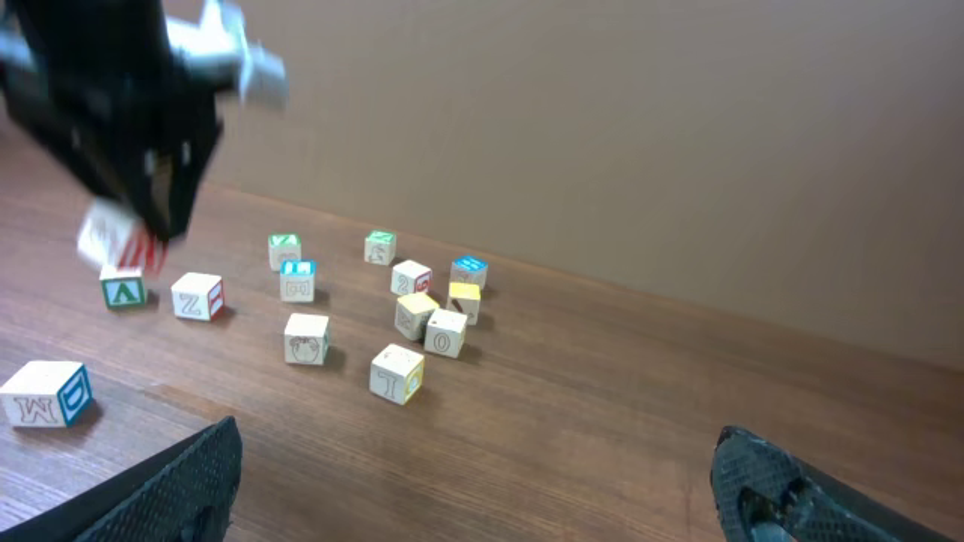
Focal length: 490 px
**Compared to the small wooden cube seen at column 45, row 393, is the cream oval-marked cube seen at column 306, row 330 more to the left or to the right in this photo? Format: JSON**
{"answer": "right"}

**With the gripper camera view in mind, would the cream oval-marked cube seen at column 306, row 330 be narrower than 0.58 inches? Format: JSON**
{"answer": false}

